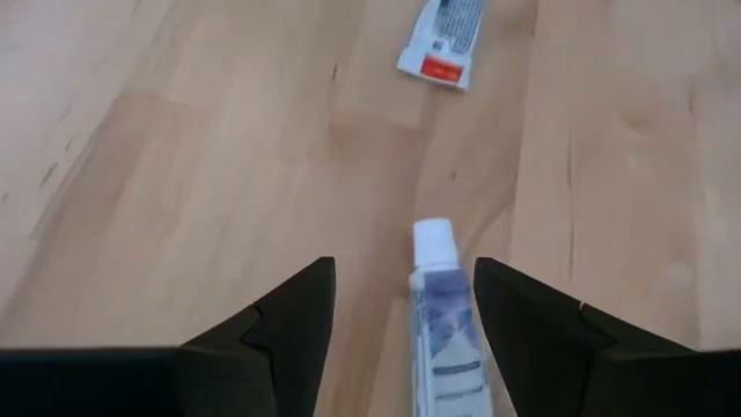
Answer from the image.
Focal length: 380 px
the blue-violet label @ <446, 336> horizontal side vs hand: right
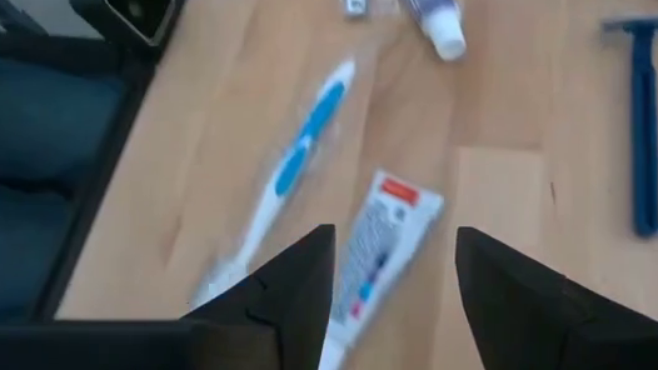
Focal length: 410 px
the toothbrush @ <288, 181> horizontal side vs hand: left
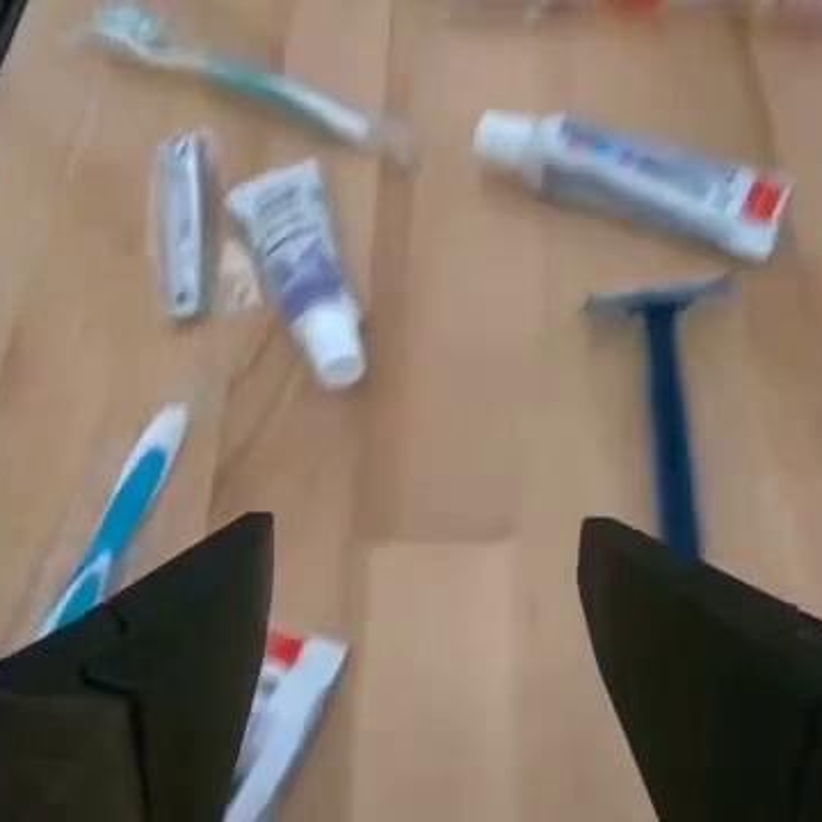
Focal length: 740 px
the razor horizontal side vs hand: right
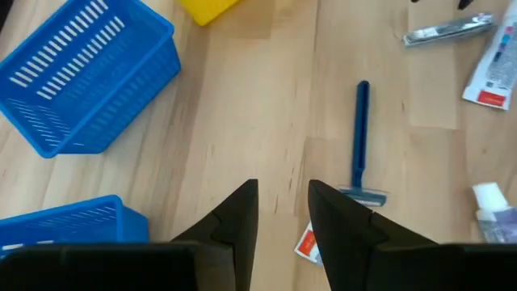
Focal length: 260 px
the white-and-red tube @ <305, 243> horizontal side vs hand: right
